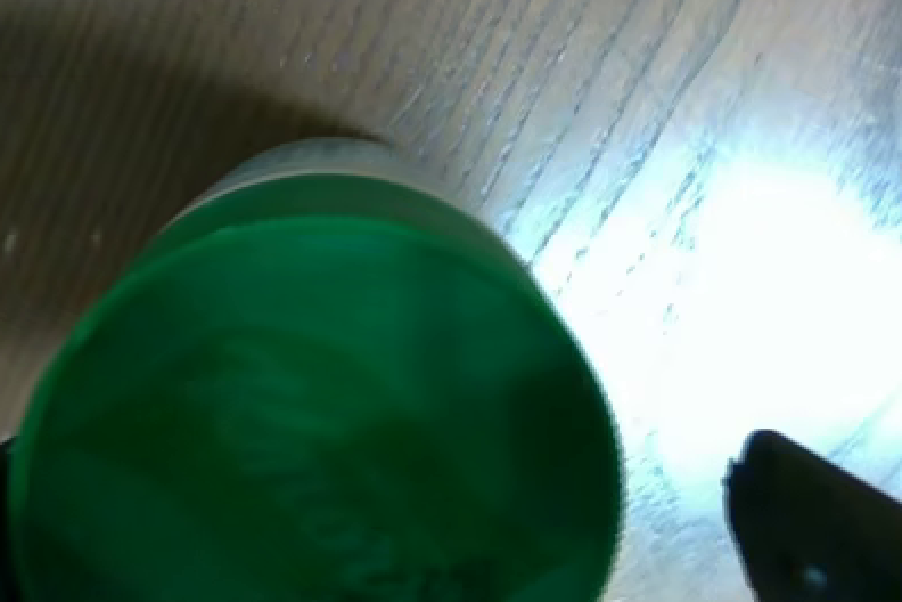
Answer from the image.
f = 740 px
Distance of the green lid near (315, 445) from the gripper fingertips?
around 20 mm
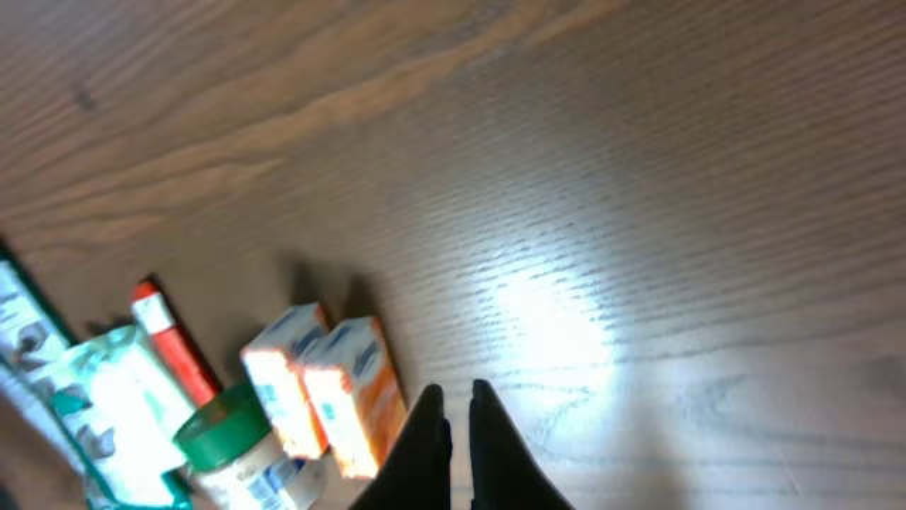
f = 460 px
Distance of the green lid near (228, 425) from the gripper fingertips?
around 232 mm
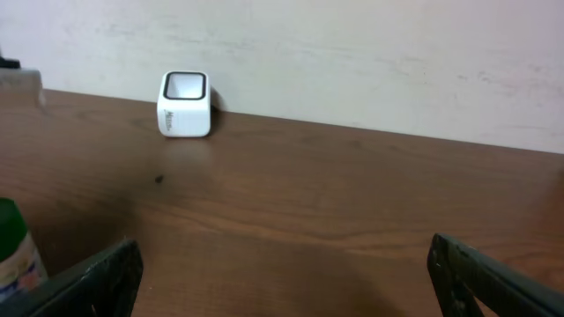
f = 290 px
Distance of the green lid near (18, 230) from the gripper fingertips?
around 200 mm
